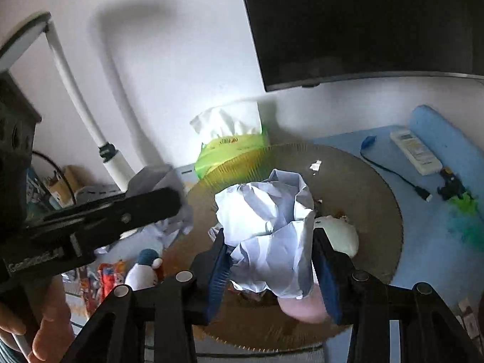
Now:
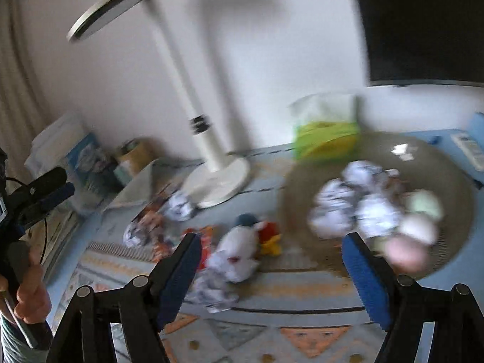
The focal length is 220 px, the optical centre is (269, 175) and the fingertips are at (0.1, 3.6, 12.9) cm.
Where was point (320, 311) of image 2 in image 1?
[217, 355]
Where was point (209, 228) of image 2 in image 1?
[121, 262]
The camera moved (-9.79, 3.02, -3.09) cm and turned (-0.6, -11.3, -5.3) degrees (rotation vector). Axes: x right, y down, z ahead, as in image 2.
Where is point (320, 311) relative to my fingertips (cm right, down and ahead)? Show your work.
Same point in image 1: (217, 355)
Lens distortion: too large to triangulate
Depth ≈ 22.2 cm
Right of the camera ≈ 6.1 cm
Down from the camera ≈ 16.2 cm
Offset = (right, down, depth) - fingertips = (6.1, 16.2, 22.2) - (0.1, 3.6, 12.9) = (6.0, 12.6, 9.3) cm
Between the fingers? no
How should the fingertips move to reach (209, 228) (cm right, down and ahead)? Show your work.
Same point in image 1: (121, 262)
Lens distortion: too large to triangulate
Depth ≈ 35.4 cm
Right of the camera ≈ -10.1 cm
Down from the camera ≈ 8.8 cm
Offset = (right, down, depth) - fingertips = (-10.1, 8.8, 35.4) - (0.1, 3.6, 12.9) = (-10.2, 5.2, 22.5) cm
Between the fingers? no
